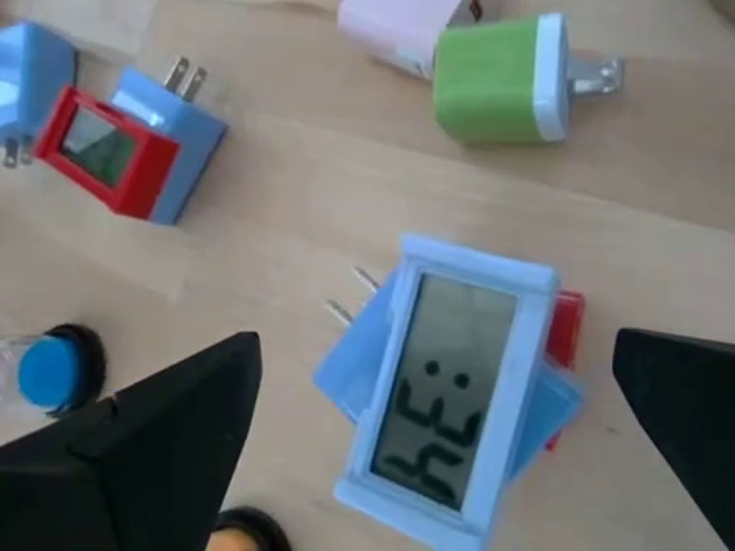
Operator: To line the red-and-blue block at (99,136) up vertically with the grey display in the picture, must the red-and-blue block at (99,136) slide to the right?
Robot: yes
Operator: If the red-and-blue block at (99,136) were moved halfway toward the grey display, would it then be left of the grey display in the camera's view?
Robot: yes
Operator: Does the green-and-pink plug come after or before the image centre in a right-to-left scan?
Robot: before
